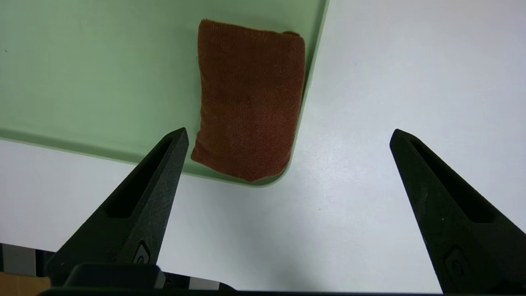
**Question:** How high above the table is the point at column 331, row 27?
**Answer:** 0mm.

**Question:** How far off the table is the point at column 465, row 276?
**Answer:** 211mm.

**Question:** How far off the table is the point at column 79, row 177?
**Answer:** 0mm.

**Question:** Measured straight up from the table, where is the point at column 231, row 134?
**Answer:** 63mm.

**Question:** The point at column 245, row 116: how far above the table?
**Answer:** 63mm.

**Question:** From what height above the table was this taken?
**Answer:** 269mm.

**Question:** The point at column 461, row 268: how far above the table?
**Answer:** 209mm.

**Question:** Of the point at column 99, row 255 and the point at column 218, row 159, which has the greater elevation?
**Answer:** The point at column 99, row 255.

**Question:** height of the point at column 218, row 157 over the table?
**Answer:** 58mm.

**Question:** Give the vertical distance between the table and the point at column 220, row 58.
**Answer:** 65mm.

